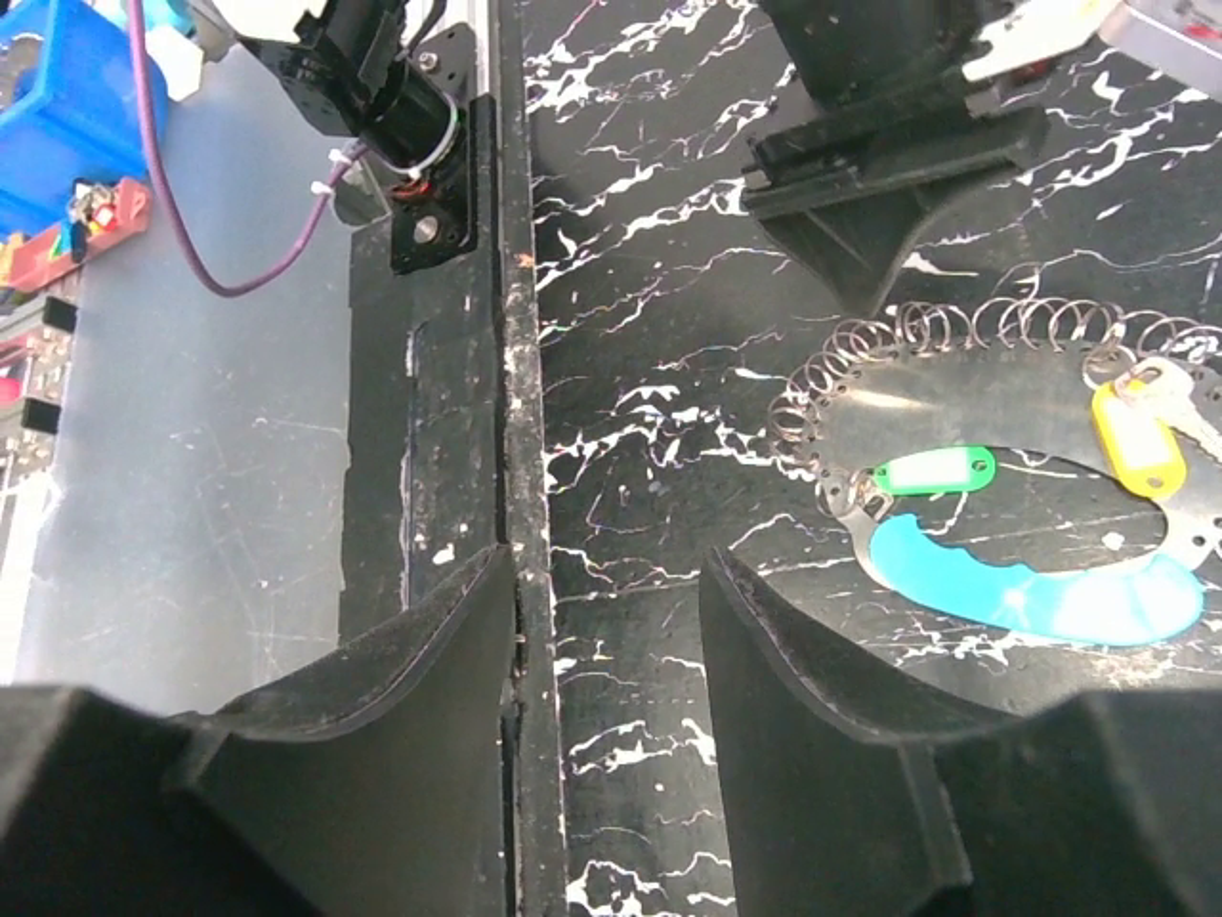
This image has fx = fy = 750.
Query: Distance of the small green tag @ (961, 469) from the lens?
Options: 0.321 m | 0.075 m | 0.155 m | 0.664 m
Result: 0.321 m
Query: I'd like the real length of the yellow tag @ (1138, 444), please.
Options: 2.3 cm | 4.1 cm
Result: 4.1 cm
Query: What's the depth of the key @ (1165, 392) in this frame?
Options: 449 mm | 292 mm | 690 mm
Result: 292 mm
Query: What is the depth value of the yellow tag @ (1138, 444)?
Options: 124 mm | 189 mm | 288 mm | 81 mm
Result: 288 mm
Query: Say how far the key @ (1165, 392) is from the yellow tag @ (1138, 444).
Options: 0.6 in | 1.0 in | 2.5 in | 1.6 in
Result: 1.0 in
